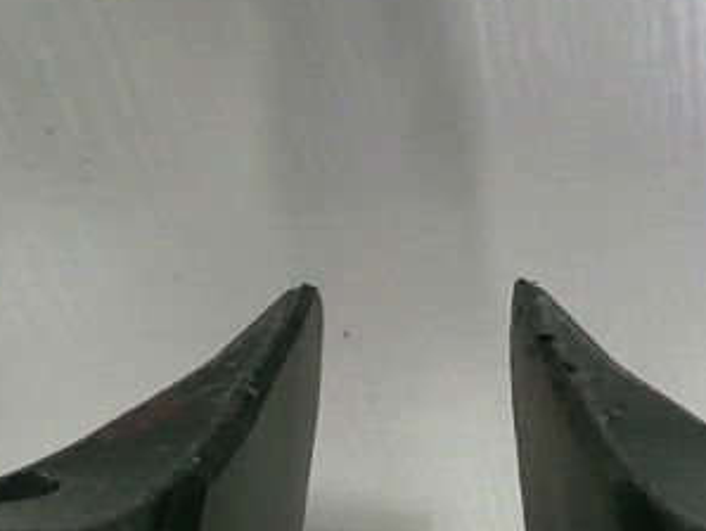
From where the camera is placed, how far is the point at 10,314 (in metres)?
0.198

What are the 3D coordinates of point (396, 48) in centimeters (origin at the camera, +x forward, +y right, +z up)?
(16.0, 0.8, 3.8)

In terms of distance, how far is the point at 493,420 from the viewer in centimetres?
20.0

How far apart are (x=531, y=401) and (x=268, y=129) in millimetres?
77

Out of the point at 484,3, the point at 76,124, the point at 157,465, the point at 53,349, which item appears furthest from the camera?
the point at 53,349

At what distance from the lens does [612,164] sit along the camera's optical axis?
0.547 ft

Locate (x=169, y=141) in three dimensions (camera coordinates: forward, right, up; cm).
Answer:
(17.4, -3.4, 2.3)

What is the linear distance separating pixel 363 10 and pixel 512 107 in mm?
32

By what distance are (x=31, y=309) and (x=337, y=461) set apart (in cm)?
7.2

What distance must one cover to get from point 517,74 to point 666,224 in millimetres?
42

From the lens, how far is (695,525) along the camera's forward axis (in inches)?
2.28

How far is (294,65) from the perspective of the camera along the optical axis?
0.537ft

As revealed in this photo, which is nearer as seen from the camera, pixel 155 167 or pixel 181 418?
pixel 181 418

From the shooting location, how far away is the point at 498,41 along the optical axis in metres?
0.157

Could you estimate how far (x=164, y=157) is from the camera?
0.577 feet

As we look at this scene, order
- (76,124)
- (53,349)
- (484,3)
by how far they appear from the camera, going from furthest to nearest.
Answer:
(53,349)
(76,124)
(484,3)

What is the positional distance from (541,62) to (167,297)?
0.289ft

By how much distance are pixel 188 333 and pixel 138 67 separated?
0.057 meters

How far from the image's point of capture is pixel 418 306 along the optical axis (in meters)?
0.187

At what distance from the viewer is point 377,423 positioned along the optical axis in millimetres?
203

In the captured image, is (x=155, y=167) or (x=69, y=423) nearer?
(x=155, y=167)

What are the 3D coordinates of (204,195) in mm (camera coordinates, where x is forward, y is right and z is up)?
(179, -28, 14)
